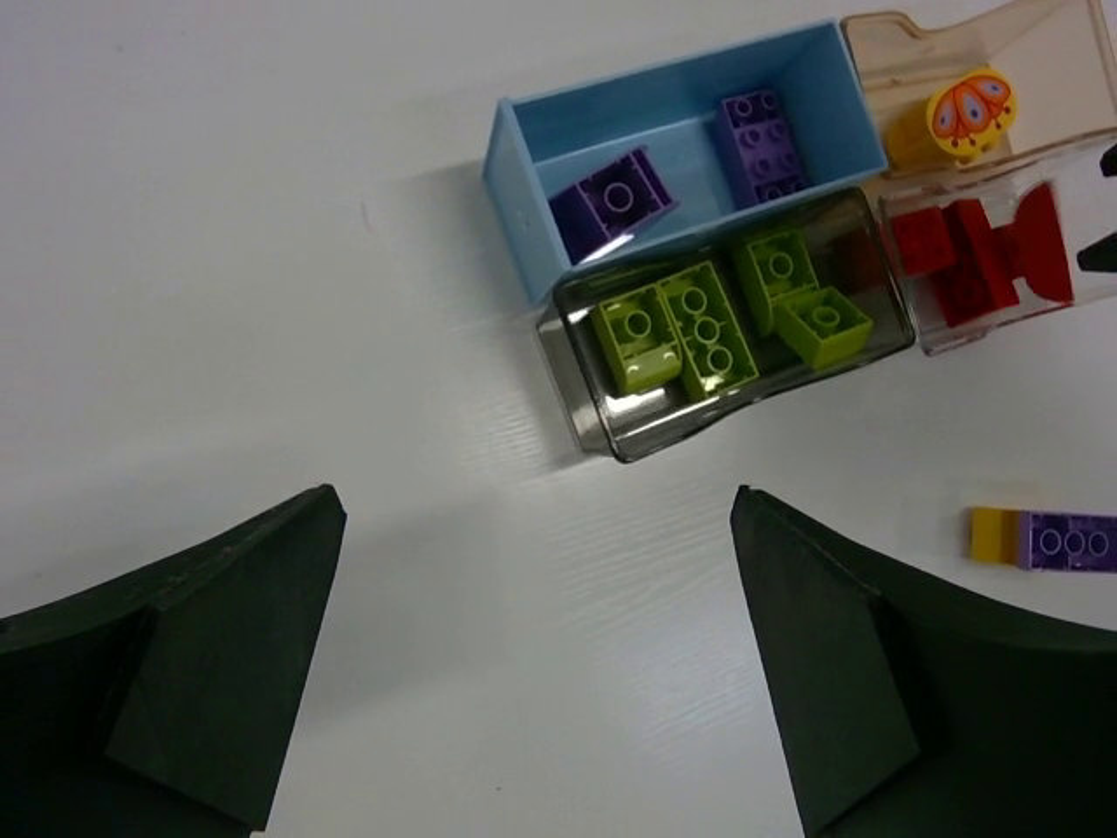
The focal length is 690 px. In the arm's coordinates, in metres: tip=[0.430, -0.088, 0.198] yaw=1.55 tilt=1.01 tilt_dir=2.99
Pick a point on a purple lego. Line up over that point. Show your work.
Purple lego: at (615, 201)
Spot straight below the gripper: (470, 505)
Error right in the picture ~ 0.062 m
Error up in the picture ~ 0.140 m
Picture right, in the arm's axes = (cos(yaw), sin(yaw)) = (cos(1.55), sin(1.55)) = (0.021, 1.000)
Picture up, in the arm's axes = (-sin(yaw), cos(yaw)) = (-1.000, 0.021)
Move = error right * picture right + error up * picture up = 0.062 * (0.021, 1.000) + 0.140 * (-1.000, 0.021) = (-0.139, 0.065) m
New position = tip + move = (0.430, -0.088) + (-0.139, 0.065) = (0.291, -0.023) m
Distance to move = sqrt((-0.139)**2 + 0.065**2) = 0.153 m
Already lined up (within 0.02 m)? 0.153 >= 0.02, so no
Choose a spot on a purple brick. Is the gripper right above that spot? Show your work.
Purple brick: at (1056, 540)
Spot straight below the gripper: (470, 505)
Error right in the picture ~ 0.309 m
Error up in the picture ~ -0.023 m
Picture right, in the arm's axes = (cos(yaw), sin(yaw)) = (cos(1.55), sin(1.55)) = (0.021, 1.000)
Picture up, in the arm's axes = (-sin(yaw), cos(yaw)) = (-1.000, 0.021)
Move = error right * picture right + error up * picture up = 0.309 * (0.021, 1.000) + (-0.023) * (-1.000, 0.021) = (0.029, 0.309) m
New position = tip + move = (0.430, -0.088) + (0.029, 0.309) = (0.459, 0.221) m
Distance to move = sqrt(0.029**2 + 0.309**2) = 0.310 m
Lined up (within 0.02 m)? 0.310 >= 0.02, so no
